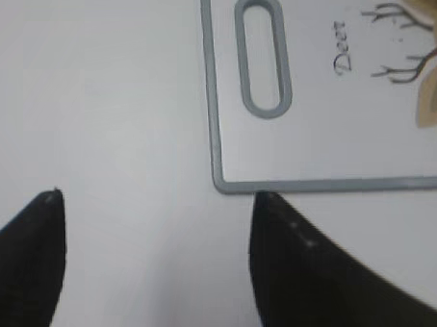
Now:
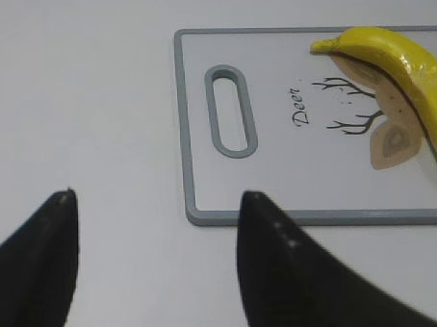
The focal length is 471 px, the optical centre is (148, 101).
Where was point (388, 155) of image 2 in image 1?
[435, 109]
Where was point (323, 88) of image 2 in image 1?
[373, 19]
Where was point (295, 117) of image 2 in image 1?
[337, 62]
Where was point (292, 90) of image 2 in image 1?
[336, 25]
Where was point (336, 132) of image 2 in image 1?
[381, 80]
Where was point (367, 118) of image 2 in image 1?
[419, 61]
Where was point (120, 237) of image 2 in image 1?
[147, 208]
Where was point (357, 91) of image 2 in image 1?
[412, 23]
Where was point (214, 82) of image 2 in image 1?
[245, 13]
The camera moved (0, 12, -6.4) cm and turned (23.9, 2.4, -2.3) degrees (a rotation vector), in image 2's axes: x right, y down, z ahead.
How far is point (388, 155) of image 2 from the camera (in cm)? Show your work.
In image 1: (435, 109)
Lens distortion: small
Corrected for the turn = (435, 109) rotated by (-23.9, -2.4, 2.3) degrees = (432, 329)
Disparity in y = 329 - 155 = 174 px
Pixels from centre = 329 - 101 = 228 px
Depth = (focal length × move down - pixels from centre × move ahead) / disparity = (471 × 12 - 228 × (-6.4)) / 174 = (5652 - (-1459.2)) / 174 = 7111.2 / 174 = 40.9 cm
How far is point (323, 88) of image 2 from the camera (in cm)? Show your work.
In image 1: (373, 19)
Lens distortion: small
Corrected for the turn = (373, 19) rotated by (-23.9, -2.4, 2.3) degrees = (352, 227)
Disparity in y = 227 - 88 = 139 px
Pixels from centre = 227 - 101 = 126 px
Depth = (focal length × move down - pixels from centre × move ahead) / disparity = (471 × 12 - 126 × (-6.4)) / 139 = (5652 - (-806.4)) / 139 = 6458.4 / 139 = 46.5 cm
